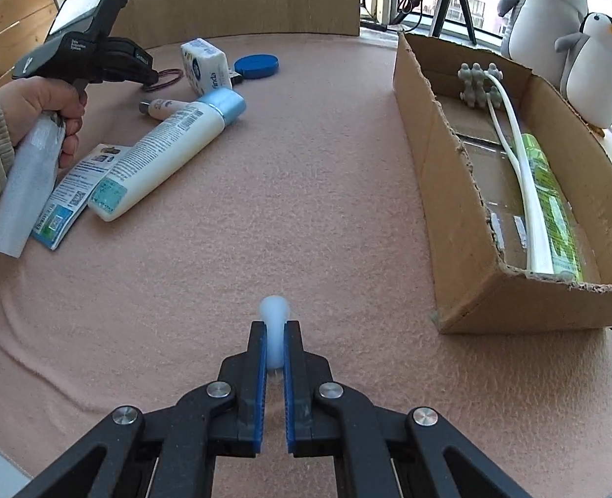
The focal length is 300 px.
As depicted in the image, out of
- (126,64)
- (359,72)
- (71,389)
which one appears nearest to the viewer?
(71,389)

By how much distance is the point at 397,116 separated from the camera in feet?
0.786

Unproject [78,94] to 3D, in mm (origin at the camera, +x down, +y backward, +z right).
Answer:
(-134, -178, -188)

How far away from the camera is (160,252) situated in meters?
0.162

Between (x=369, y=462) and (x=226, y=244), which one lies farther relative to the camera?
(x=226, y=244)

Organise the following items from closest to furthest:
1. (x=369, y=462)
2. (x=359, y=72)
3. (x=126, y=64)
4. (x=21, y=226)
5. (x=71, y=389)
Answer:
(x=369, y=462)
(x=71, y=389)
(x=21, y=226)
(x=126, y=64)
(x=359, y=72)

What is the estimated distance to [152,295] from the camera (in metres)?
0.147

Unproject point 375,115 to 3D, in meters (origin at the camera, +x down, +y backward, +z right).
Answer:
(-0.113, -0.239, 0.062)

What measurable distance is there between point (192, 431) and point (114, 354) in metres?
0.101

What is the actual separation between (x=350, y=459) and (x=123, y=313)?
0.140 m

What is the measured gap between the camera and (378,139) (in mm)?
219

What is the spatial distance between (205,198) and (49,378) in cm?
15.1

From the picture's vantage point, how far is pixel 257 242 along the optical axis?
16.6 centimetres

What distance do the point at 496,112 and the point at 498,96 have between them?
3.2cm

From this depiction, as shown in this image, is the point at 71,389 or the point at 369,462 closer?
the point at 369,462

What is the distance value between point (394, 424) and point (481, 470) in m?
0.029

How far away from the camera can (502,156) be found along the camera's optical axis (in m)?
0.211

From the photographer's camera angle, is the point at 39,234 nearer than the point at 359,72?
Yes

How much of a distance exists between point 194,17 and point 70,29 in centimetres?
30.6

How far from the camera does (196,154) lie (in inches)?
8.25

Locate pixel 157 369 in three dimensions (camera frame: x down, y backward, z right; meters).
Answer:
(0.059, -0.125, -0.070)

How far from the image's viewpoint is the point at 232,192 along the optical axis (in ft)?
0.614

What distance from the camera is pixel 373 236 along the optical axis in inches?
6.63
